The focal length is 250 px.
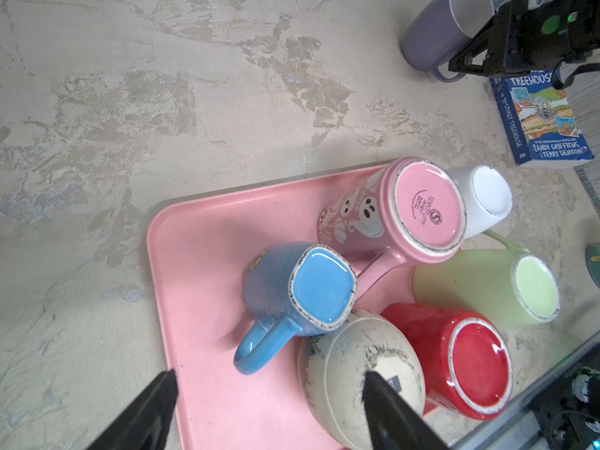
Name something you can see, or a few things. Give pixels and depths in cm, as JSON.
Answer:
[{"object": "lavender mug", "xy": [438, 35], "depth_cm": 39.4}, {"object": "pink tray", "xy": [197, 241], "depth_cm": 25.1}, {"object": "book", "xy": [543, 116], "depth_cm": 50.0}]

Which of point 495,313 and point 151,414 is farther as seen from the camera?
point 495,313

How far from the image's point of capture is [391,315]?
302 mm

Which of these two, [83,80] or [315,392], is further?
[83,80]

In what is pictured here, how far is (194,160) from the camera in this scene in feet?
0.89

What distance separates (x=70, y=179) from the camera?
0.723 feet

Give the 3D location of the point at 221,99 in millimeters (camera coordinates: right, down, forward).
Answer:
(-100, -146, 300)

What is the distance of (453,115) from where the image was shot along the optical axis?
45.8 centimetres

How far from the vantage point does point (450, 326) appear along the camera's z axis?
0.24m

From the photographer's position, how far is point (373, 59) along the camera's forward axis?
1.373 ft

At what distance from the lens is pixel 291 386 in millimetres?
258

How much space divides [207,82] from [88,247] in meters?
0.22

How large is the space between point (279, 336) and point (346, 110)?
309 mm

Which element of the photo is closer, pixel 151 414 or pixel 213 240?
pixel 151 414

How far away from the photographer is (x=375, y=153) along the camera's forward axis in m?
0.37

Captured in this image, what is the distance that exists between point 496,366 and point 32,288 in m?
0.41

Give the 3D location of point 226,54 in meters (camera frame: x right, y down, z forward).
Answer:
(-0.099, -0.211, 0.317)

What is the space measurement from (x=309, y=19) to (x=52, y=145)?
1.256 feet
